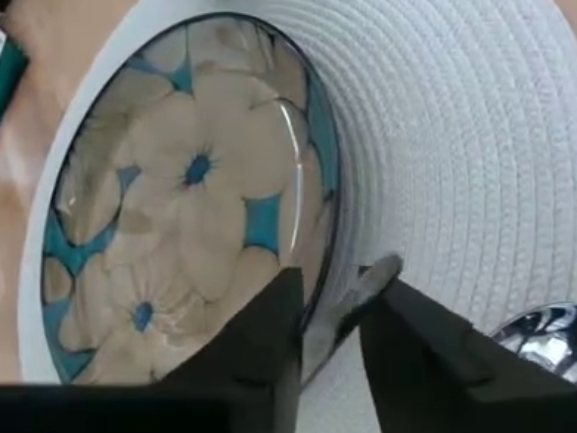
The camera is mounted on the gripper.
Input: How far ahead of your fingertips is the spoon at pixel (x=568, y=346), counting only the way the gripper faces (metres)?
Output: 0.013
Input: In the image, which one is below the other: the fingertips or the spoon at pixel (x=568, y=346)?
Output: the spoon at pixel (x=568, y=346)
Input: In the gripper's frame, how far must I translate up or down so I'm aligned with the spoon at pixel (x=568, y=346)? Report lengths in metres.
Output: 0.027 down
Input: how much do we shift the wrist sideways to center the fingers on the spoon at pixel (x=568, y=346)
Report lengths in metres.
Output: 0.069 to the right
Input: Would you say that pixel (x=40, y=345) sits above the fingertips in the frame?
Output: no
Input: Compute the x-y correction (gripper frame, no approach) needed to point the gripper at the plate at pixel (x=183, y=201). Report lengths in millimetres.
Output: 63 to the left, 32 down
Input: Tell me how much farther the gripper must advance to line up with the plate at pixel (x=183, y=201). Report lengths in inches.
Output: 5.6
